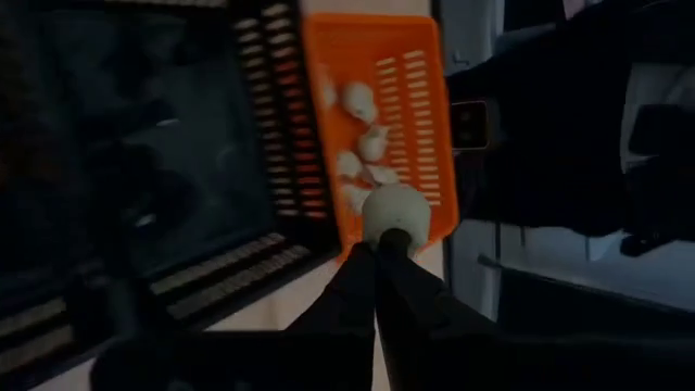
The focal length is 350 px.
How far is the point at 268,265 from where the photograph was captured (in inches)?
7.33

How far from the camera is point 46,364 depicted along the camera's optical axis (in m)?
0.12

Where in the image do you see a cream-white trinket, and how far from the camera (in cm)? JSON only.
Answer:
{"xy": [395, 212], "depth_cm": 10.7}

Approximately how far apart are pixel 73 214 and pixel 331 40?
164mm

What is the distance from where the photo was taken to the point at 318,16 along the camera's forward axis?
17.6cm

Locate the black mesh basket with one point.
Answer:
(152, 163)

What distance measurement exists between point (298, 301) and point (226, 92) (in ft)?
0.47

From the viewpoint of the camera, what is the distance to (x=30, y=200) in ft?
0.49

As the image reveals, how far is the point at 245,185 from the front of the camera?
0.692 feet

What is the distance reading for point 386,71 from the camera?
0.866ft

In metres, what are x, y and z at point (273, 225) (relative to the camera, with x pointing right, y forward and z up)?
(-0.049, 0.224, -0.017)

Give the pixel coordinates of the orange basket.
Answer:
[418, 98]

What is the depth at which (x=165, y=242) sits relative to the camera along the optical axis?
185 mm

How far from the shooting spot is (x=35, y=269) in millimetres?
151

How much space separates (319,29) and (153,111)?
96mm

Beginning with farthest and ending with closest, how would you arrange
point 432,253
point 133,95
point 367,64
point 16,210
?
point 432,253
point 367,64
point 133,95
point 16,210

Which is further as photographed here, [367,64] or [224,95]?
[367,64]

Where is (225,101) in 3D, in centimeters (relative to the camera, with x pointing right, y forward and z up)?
(-7.1, 19.9, 5.5)

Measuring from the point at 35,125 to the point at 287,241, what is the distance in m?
0.13

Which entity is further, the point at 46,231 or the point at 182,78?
the point at 182,78
